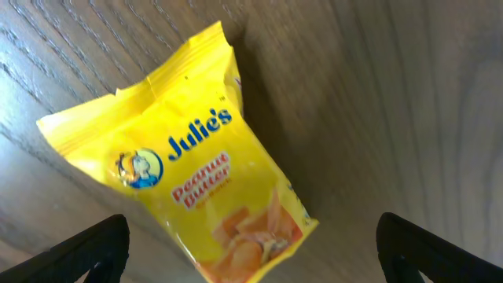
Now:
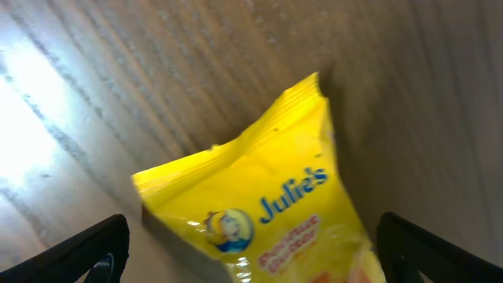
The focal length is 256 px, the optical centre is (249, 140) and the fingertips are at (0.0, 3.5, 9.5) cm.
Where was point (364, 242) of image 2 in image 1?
[279, 179]
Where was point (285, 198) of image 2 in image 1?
[192, 137]
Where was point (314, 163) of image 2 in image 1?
[219, 105]
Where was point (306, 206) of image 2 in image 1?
[214, 144]
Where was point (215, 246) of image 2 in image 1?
[128, 184]
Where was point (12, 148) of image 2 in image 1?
out of view
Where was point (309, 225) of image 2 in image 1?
[219, 162]
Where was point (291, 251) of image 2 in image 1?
[206, 187]
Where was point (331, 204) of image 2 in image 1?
[238, 143]
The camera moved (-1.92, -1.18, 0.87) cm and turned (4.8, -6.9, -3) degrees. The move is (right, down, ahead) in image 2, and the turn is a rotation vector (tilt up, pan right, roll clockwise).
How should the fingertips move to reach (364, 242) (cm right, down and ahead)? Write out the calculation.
Same point in image 1: (279, 179)
Lens distortion: small
With the camera's turn undone = (279, 179) rotated by (-4.8, 6.9, 3) degrees = (309, 205)
Parallax in x = 309 - 364 = -55 px
Pixels from centre = 309 - 249 = 60 px
Depth = (focal length * move right - pixels from centre * move ahead) / parallax = (256 * (-1.92) - 60 * 0.87) / (-55) = (-491.52 - 52.2) / (-55) = -543.72 / (-55) = 9.9 cm
Right of the camera = (x - centre x) * depth / focal length = (364 - 249) * 9.9 / 256 = 4.4 cm
Down from the camera = (y - centre y) * depth / focal length = (242 - 140) * 9.9 / 256 = 3.9 cm
Offset = (right, down, depth) - fingertips = (4.4, 3.9, 9.9) - (0.0, 3.5, 9.5) = (4.4, 0.4, 0.4) cm
Is that point where the fingertips would close? maybe
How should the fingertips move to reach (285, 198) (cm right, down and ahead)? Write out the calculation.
Same point in image 1: (192, 137)
Lens distortion: small
With the camera's turn undone = (192, 137) rotated by (-4.8, 6.9, 3) degrees = (223, 156)
Parallax in x = 223 - 285 = -62 px
Pixels from centre = 223 - 249 = -26 px
Depth = (focal length * move right - pixels from centre * move ahead) / parallax = (256 * (-1.92) - (-26) * 0.87) / (-62) = (-491.52 - (-22.62)) / (-62) = -468.9 / (-62) = 7.6 cm
Right of the camera = (x - centre x) * depth / focal length = (285 - 249) * 7.6 / 256 = 1.1 cm
Down from the camera = (y - centre y) * depth / focal length = (198 - 140) * 7.6 / 256 = 1.7 cm
Offset = (right, down, depth) - fingertips = (1.1, 1.7, 7.6) - (0.0, 3.5, 9.5) = (1.1, -1.8, -1.9) cm
Is that point where the fingertips would close? no
